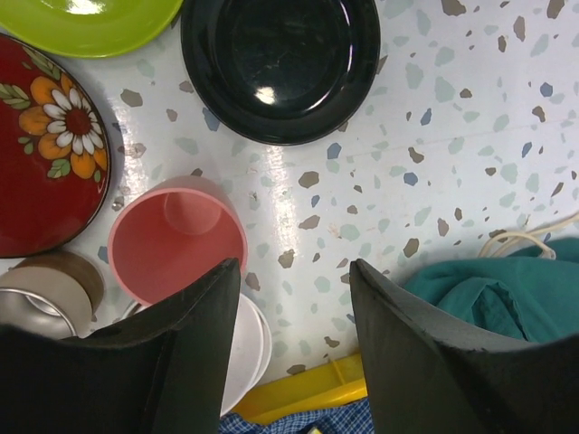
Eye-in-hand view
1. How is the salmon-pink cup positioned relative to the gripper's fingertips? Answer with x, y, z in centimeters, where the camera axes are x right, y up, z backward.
(-9.6, 1.3, -15.5)
